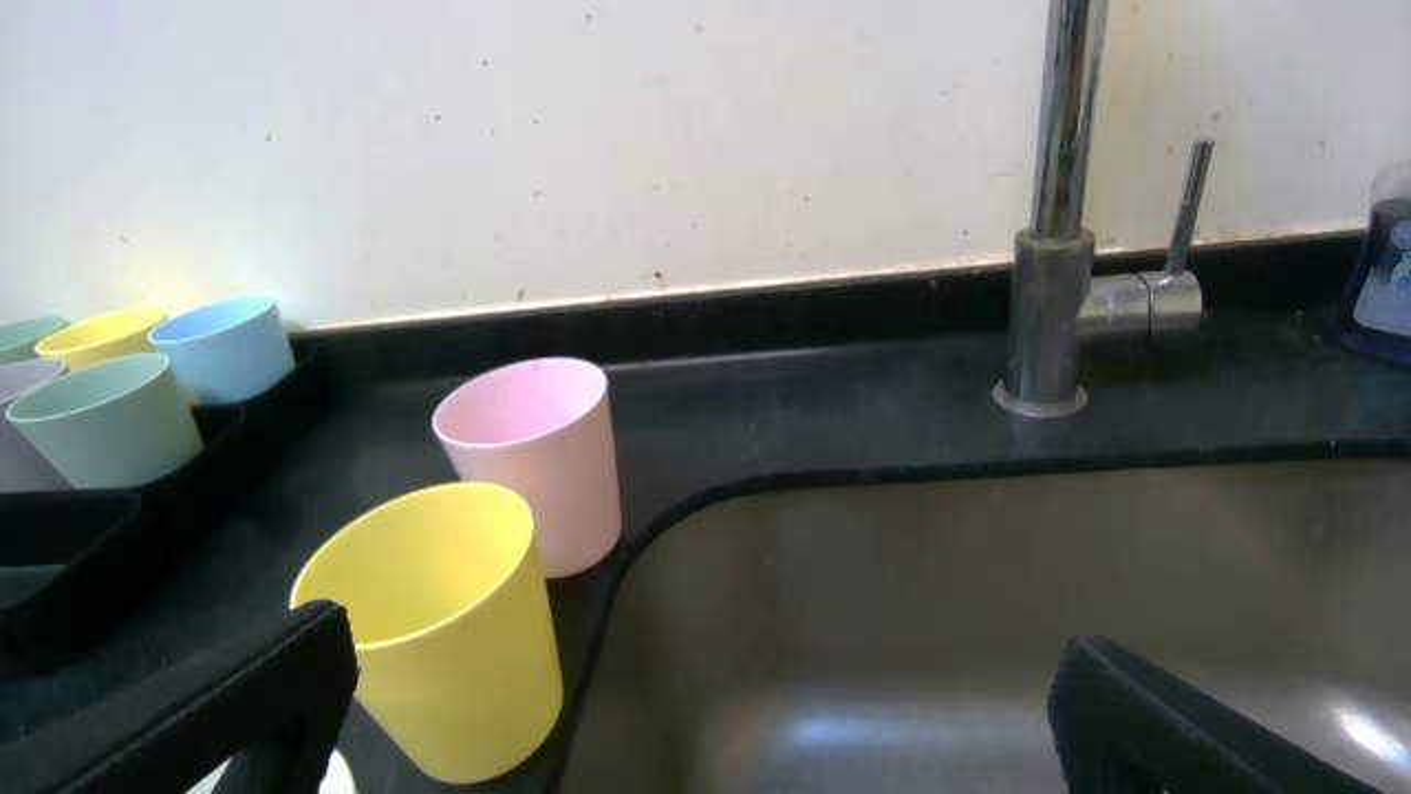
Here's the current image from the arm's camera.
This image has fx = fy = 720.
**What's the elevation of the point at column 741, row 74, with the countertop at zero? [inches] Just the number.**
7.1

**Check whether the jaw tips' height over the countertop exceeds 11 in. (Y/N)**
N.

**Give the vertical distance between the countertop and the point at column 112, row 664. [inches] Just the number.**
0.0

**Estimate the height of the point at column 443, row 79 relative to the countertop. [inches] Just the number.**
7.9

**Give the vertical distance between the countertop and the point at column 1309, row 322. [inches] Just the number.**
0.0

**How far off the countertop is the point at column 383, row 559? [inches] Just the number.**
2.9

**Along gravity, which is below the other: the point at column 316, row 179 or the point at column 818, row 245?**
point at column 818, row 245

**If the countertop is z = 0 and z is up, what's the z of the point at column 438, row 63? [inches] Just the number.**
8.2

